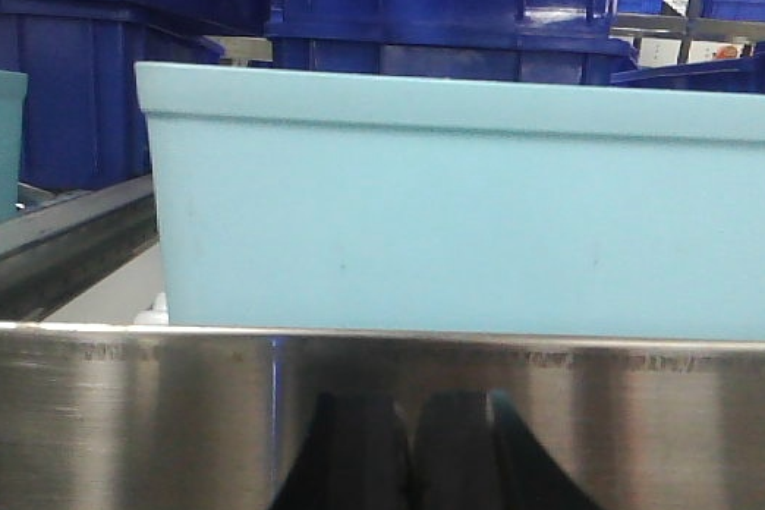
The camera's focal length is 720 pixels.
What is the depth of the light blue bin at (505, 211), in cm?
26.0
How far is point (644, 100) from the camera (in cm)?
24.3
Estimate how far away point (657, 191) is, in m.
0.25
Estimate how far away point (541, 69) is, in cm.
69.3
